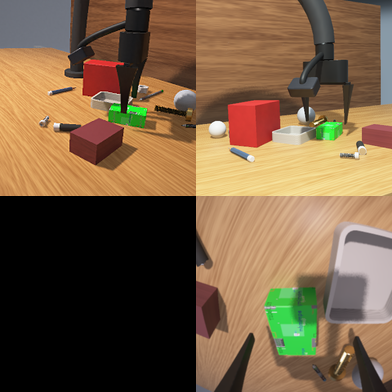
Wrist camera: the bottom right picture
The Euclidean distance from the gripper fingertips to the tray near (x=368, y=274) is 86 millimetres.
The pen near (x=319, y=372) is positioned to the gripper's right.
Ignoring sideways offset, the pen near (x=319, y=372) is ahead of the fingertips along the gripper's axis by 31 millimetres.
